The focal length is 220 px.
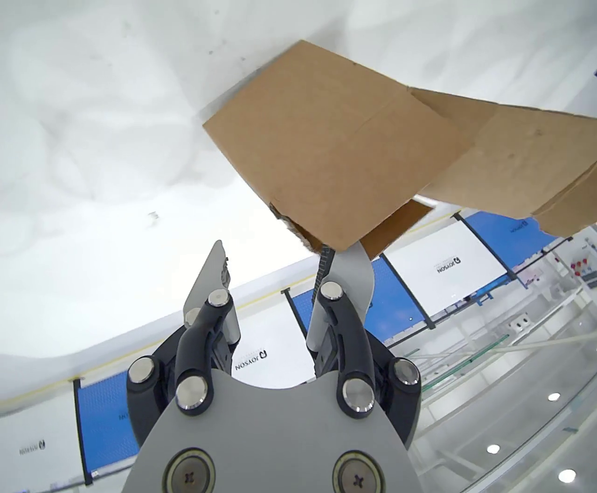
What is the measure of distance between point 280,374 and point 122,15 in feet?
9.675

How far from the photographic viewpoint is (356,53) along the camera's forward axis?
0.143m

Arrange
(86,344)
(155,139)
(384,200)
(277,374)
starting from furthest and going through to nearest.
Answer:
(277,374), (86,344), (155,139), (384,200)

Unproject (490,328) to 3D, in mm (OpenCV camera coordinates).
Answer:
(3087, 1282, 3036)

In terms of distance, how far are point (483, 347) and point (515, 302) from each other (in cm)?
84.7

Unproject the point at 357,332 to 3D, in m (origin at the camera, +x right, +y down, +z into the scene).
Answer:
(0.024, 0.030, 0.073)

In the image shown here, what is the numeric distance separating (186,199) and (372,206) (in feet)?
0.509

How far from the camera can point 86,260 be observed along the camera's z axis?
19.5 cm

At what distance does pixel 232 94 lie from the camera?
0.135 meters

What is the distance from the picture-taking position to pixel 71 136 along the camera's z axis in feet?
0.383

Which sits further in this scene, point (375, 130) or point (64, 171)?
point (64, 171)

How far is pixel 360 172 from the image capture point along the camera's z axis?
3.71 inches

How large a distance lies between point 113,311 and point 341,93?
0.346 m

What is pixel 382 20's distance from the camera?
13.0 centimetres

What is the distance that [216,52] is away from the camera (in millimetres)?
114

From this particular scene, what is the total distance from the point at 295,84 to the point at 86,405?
387.6 centimetres

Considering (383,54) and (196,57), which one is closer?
(196,57)

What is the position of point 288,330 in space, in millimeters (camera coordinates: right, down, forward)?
(55, 1107, 2762)

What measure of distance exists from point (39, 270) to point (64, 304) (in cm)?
7.0

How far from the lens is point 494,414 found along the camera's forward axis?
2639 millimetres

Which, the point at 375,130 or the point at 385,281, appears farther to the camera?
the point at 385,281

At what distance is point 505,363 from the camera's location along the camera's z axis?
290.7cm

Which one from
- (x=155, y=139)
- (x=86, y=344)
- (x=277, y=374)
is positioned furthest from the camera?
(x=277, y=374)
